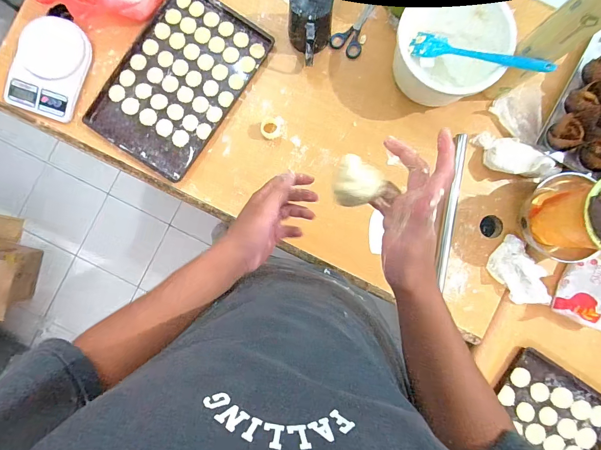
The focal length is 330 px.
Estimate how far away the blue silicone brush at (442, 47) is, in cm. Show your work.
Edges: (408, 45), (555, 64)
Actual span across the view ~ 28.5 cm
Apparent span = sqrt((555 - 408)**2 + (64 - 45)**2) = 148 px
Depth = focal length * actual span / apparent span = 330 * 28.5 / 148 = 63.5 cm
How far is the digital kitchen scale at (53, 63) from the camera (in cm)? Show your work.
Edges: (65, 19), (34, 113)
Actual span across the view ~ 20.7 cm
Apparent span = sqrt((65 - 34)**2 + (113 - 19)**2) = 99 px
Depth = focal length * actual span / apparent span = 330 * 20.7 / 99 = 69.0 cm
